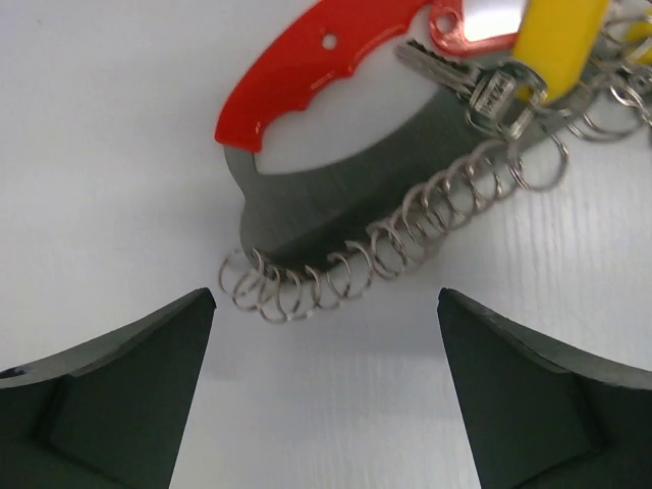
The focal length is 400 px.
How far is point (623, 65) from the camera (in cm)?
13.3
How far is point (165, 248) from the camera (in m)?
0.181
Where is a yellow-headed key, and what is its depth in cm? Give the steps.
Pixel: (560, 42)
Edge pixels: (519, 29), (588, 55)
Size in the image = √((588 - 519)² + (55 - 29)²) = 74 px
Actual size ≈ 2.3 cm
Depth = focal length · actual size / size in the image = 400 · 2.3 / 74 = 12.4 cm
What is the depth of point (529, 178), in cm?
14.8
